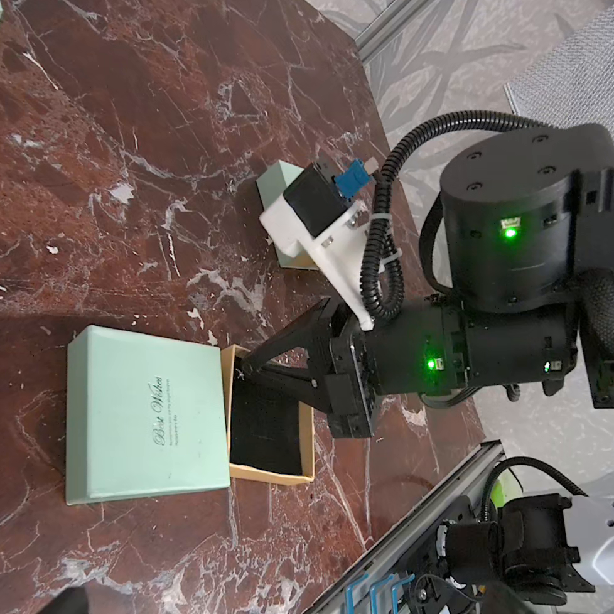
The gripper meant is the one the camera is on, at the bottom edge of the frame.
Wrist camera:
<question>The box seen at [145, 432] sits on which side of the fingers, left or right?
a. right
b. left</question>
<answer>b</answer>
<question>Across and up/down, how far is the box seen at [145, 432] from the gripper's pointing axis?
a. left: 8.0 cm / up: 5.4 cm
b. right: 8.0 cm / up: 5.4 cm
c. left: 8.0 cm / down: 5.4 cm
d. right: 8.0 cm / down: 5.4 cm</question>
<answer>c</answer>
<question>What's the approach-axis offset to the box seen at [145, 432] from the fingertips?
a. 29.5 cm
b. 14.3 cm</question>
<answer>b</answer>
